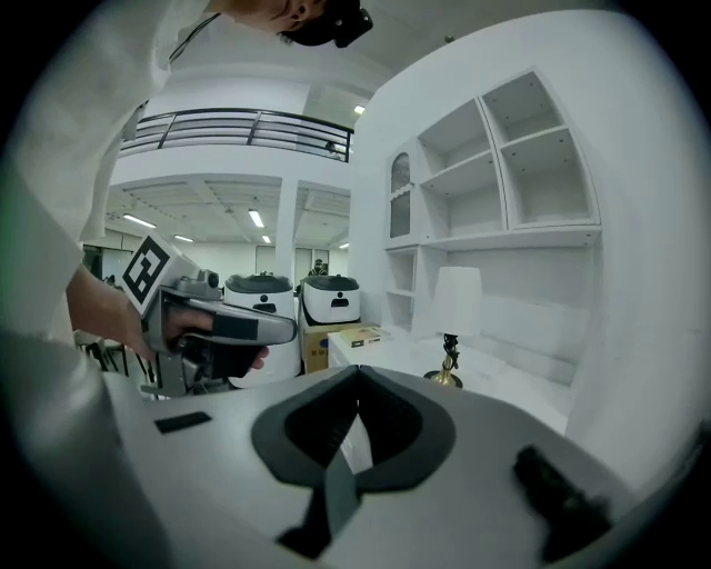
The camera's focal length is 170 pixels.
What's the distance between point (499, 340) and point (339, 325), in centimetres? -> 112.2 cm
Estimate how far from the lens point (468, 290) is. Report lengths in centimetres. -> 38.0 cm
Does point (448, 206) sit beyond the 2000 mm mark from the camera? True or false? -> false
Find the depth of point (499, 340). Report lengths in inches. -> 24.2 in
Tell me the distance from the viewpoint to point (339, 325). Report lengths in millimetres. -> 1388 mm
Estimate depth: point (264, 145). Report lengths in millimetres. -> 1955 mm
